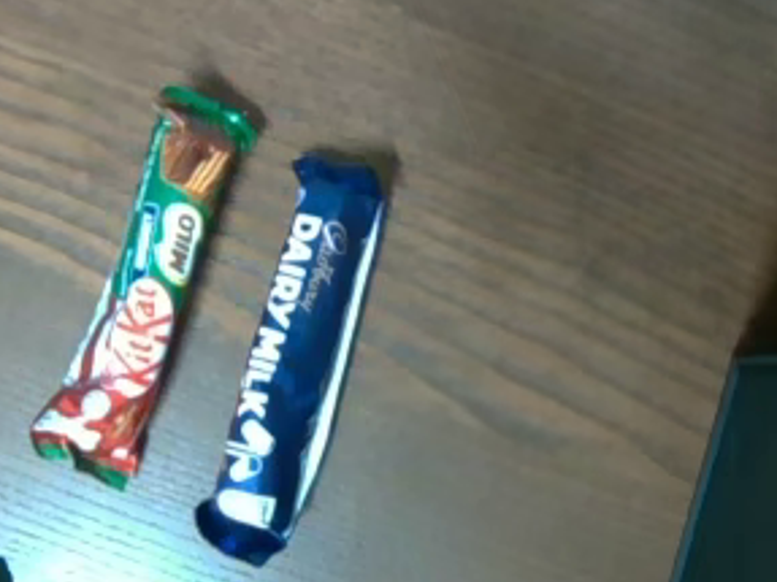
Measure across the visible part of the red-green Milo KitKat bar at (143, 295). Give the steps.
True size ~ 13.5 cm
Edge pixels: (78, 462), (218, 104)
Apparent size = sqrt((218 - 78)**2 + (462 - 104)**2) = 384 px
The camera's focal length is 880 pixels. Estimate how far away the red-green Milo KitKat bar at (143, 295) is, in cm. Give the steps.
Distance = focal length * true size / apparent size = 880 * 13.5 / 384 = 30.9 cm
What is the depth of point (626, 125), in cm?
34.8
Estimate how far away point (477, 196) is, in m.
0.341
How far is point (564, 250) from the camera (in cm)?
34.2
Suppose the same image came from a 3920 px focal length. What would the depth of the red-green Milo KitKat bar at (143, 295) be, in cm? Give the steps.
Distance = focal length * true size / apparent size = 3920 * 13.5 / 384 = 137.8 cm
